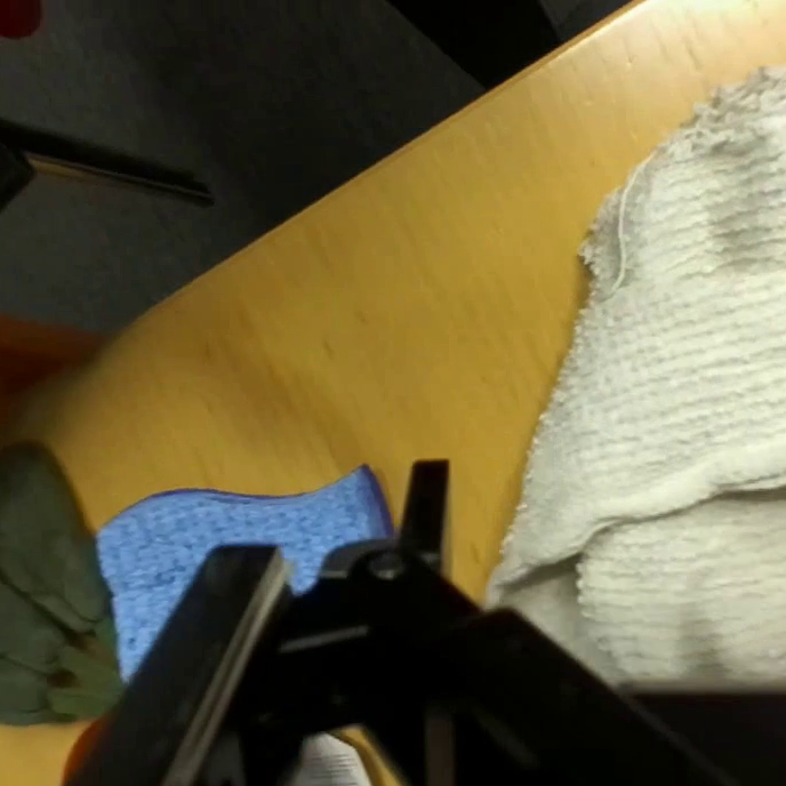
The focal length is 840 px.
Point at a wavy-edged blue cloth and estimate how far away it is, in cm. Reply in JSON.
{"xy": [166, 532], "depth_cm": 31.3}
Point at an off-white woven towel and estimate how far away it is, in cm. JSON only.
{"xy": [775, 355], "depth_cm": 23.5}
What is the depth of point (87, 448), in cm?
34.3
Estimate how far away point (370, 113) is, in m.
1.099
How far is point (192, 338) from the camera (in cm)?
32.4
